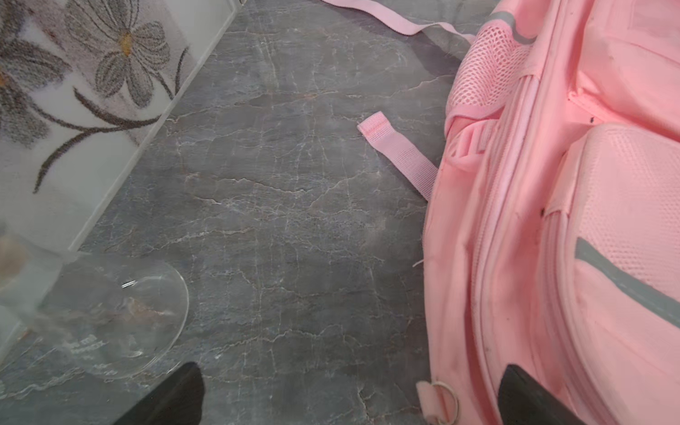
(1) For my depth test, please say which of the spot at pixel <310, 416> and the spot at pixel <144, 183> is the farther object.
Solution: spot at pixel <144, 183>
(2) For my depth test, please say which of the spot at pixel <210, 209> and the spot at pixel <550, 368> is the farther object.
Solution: spot at pixel <210, 209>
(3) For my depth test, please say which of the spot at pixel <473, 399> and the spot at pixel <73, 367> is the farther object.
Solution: spot at pixel <73, 367>
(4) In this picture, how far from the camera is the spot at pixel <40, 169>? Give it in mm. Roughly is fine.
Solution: 234
